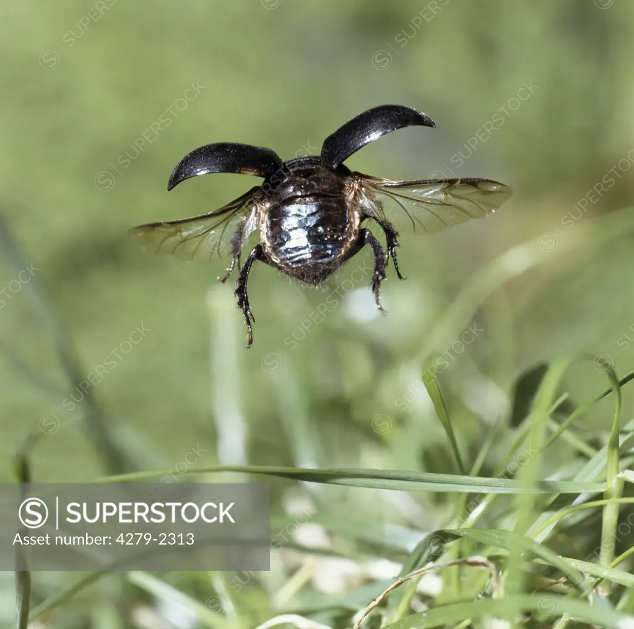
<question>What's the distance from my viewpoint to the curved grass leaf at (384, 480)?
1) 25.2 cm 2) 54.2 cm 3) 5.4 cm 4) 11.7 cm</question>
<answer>4)</answer>
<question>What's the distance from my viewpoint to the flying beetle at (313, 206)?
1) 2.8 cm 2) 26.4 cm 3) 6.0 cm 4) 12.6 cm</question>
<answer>4)</answer>
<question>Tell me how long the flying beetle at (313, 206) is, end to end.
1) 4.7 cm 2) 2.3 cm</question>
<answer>1)</answer>
